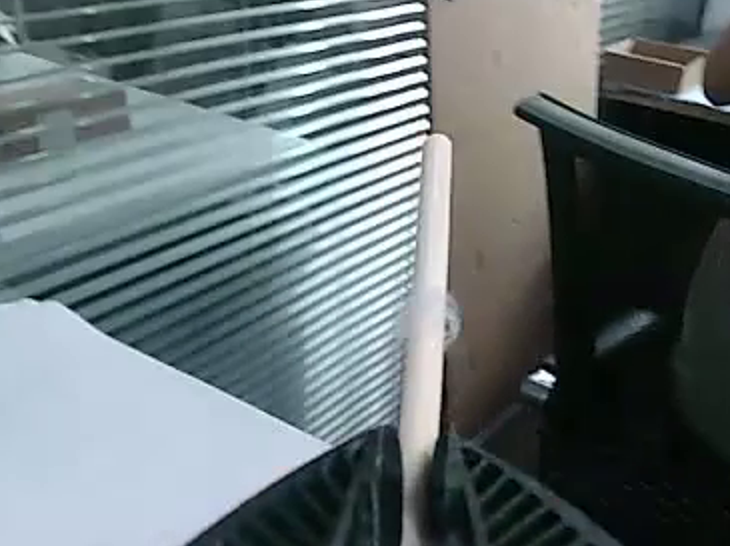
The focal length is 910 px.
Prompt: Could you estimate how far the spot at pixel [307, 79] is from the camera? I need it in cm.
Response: approximately 91.9 centimeters

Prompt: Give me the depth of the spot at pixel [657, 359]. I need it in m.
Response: approximately 0.829 meters

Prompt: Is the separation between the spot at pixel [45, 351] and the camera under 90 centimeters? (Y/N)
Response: Y

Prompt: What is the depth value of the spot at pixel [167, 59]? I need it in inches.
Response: approximately 30.9 inches

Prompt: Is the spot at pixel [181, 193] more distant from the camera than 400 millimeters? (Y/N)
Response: Y

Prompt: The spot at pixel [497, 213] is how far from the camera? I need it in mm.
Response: approximately 1010 millimeters

